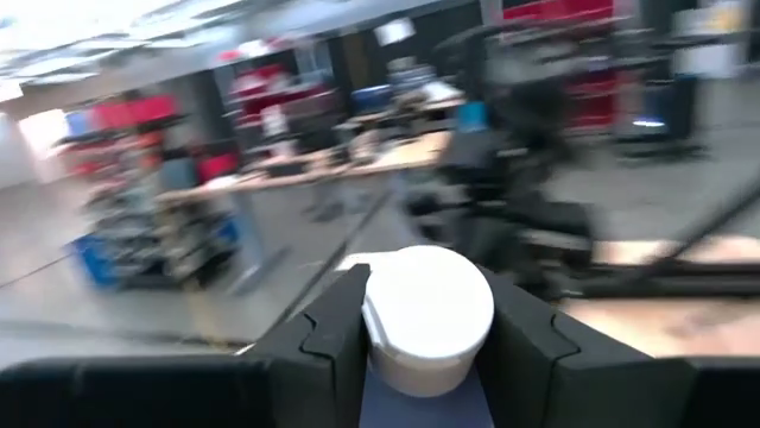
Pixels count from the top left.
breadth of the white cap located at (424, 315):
2.7 cm
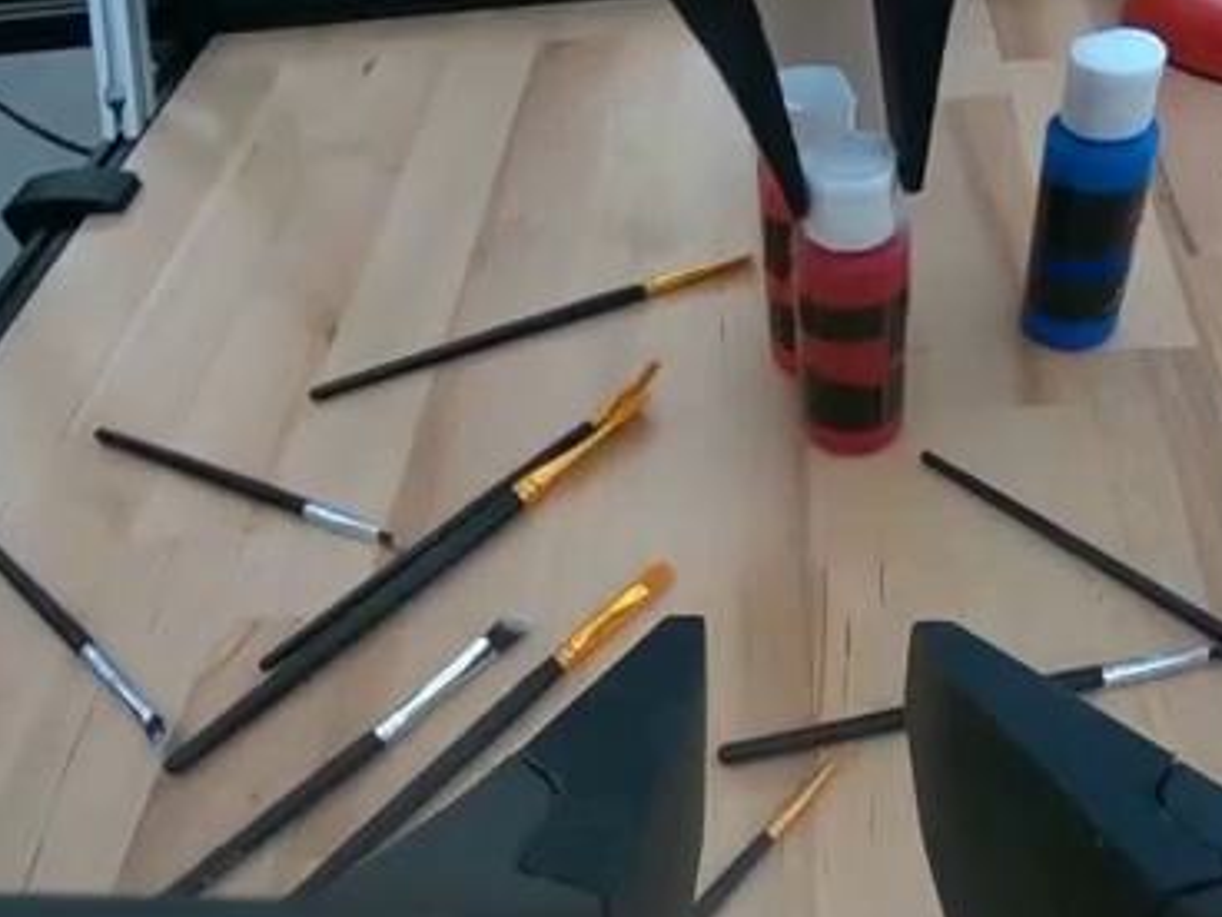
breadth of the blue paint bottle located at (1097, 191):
3.2 cm
